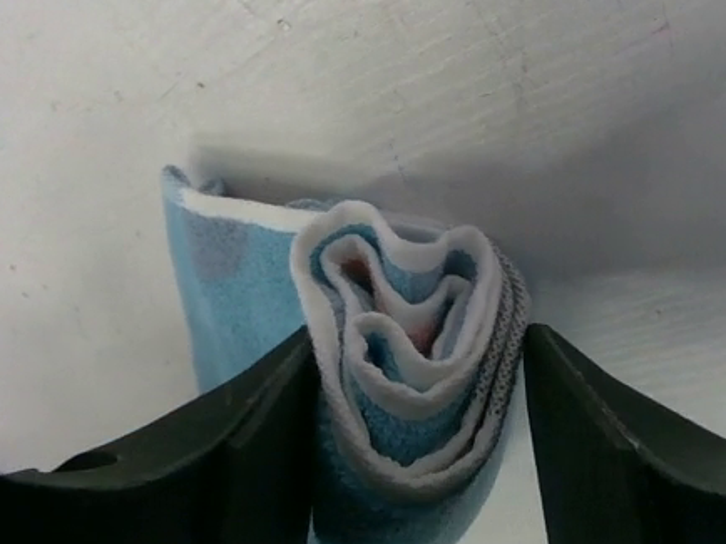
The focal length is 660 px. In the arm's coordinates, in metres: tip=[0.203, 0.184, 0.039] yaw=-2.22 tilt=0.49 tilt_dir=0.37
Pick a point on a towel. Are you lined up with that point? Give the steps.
Towel: pixel (412, 308)
Spot straight below the gripper: (425, 340)
Offset right in the picture ≈ -0.001 m
Offset up in the picture ≈ 0.012 m
Picture right, in the arm's axes = (cos(yaw), sin(yaw)) = (cos(-2.22), sin(-2.22)) = (-0.605, -0.797)
Picture up, in the arm's axes = (-sin(yaw), cos(yaw)) = (0.797, -0.605)
Move = offset right · picture right + offset up · picture up = -0.001 · (-0.605, -0.797) + 0.012 · (0.797, -0.605) = (0.010, -0.006) m
New position = tip + move = (0.203, 0.184) + (0.010, -0.006) = (0.213, 0.178) m
Distance to move = √(0.010² + (-0.006)²) = 0.012 m
Lined up (within 0.02 m)? 0.012 < 0.02, so yes
